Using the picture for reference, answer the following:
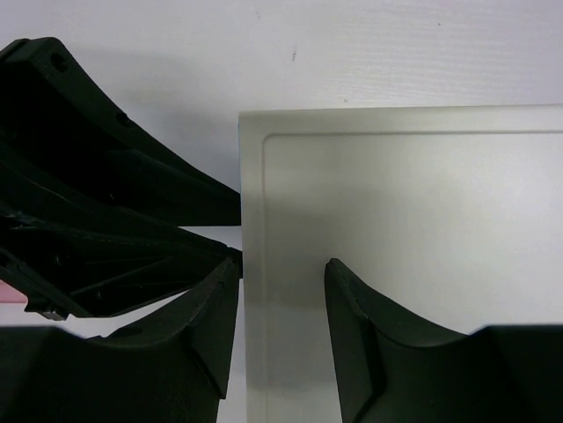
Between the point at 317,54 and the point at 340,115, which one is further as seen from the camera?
the point at 317,54

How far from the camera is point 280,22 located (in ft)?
0.935

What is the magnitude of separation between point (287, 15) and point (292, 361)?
263mm

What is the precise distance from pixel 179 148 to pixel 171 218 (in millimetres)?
146

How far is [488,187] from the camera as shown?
13.1cm

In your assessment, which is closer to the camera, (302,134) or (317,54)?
(302,134)

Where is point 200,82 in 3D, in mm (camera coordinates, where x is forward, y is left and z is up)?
(305, 78, 118)

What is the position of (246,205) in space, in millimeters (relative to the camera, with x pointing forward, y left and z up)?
(151, 18, 4)

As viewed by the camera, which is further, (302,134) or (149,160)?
(149,160)

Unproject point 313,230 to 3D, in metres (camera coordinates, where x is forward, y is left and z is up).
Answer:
(0.146, -0.011, -0.006)

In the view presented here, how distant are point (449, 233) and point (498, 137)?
0.132 feet

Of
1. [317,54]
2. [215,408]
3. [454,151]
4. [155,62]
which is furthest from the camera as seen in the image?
[155,62]

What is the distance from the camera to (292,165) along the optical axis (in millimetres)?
143

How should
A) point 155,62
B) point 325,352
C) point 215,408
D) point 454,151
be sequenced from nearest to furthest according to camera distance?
point 215,408, point 454,151, point 325,352, point 155,62

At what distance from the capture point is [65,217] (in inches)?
4.91

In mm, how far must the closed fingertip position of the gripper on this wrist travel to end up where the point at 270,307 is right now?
23

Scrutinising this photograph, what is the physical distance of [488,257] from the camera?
0.135 metres

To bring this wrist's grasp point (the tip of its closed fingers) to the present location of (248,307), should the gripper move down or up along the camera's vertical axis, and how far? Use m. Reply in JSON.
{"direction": "down", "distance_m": 0.021}

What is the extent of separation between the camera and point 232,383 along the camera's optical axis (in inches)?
13.86

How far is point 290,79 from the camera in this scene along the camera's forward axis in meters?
0.291

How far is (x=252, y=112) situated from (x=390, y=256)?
8.2 centimetres

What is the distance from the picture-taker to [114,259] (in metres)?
0.153

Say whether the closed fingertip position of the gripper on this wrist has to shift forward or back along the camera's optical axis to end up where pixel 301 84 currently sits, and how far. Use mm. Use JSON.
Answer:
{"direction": "forward", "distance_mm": 142}

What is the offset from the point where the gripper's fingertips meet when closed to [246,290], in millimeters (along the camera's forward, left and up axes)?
(9, 16, -12)

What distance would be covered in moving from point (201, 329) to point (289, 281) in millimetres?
75

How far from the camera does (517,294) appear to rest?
0.136 metres

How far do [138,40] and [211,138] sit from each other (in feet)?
0.361
